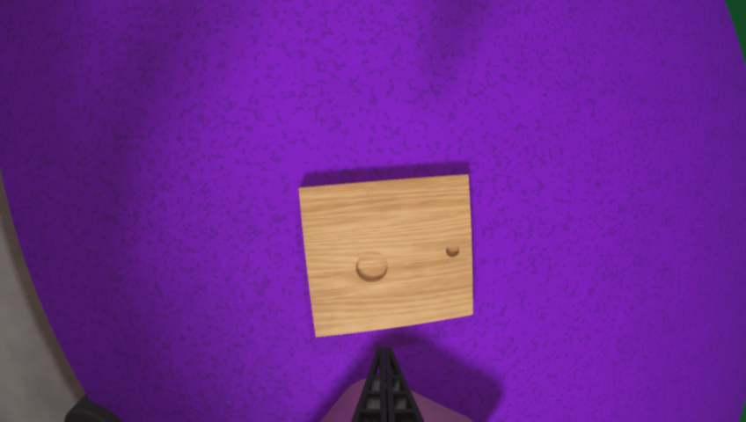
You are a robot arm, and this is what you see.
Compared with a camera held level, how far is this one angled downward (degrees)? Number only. 80
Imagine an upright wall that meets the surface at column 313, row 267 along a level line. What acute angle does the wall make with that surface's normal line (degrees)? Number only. 0
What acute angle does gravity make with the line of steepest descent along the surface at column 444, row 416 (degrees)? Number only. 0
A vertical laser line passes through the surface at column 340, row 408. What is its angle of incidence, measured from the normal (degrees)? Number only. 90
